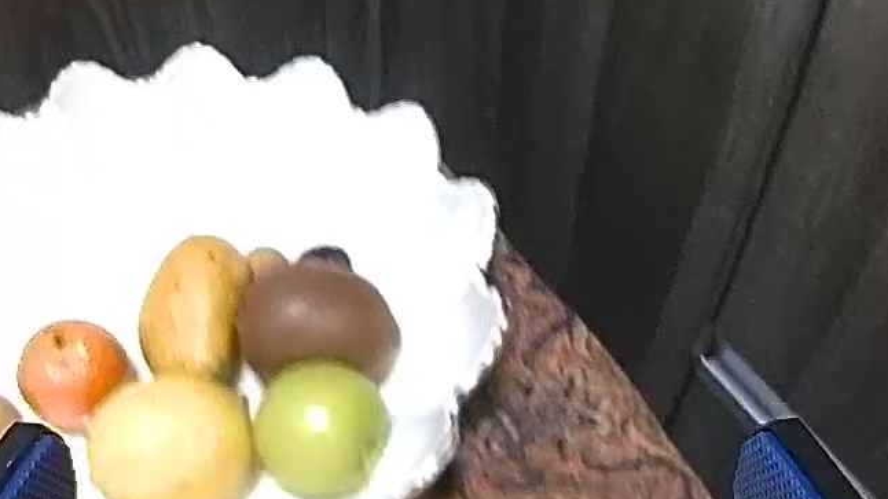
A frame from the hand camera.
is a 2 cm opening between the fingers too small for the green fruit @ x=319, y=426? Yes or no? yes
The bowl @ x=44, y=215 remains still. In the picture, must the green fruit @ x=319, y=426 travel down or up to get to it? up
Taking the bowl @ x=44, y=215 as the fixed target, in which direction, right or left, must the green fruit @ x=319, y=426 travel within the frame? left
